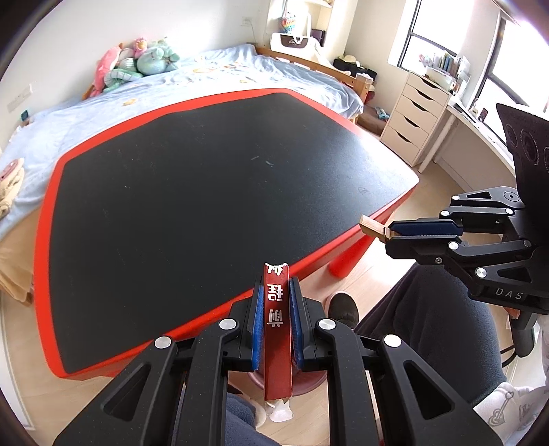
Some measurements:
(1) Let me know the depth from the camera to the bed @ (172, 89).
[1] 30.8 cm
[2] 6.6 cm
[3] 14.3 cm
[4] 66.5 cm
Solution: [4] 66.5 cm
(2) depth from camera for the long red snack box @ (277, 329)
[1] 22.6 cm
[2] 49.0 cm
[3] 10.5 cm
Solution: [3] 10.5 cm
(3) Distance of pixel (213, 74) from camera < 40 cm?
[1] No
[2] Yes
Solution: [1] No
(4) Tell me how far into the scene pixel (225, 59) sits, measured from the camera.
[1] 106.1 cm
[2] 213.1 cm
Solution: [1] 106.1 cm
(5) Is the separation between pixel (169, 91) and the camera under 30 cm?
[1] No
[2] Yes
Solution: [1] No
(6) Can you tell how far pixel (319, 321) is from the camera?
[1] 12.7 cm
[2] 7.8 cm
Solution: [2] 7.8 cm
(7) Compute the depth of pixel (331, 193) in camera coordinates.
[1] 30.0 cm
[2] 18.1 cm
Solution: [1] 30.0 cm
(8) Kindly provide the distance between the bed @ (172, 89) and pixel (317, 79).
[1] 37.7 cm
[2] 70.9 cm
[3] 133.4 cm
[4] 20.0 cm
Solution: [2] 70.9 cm
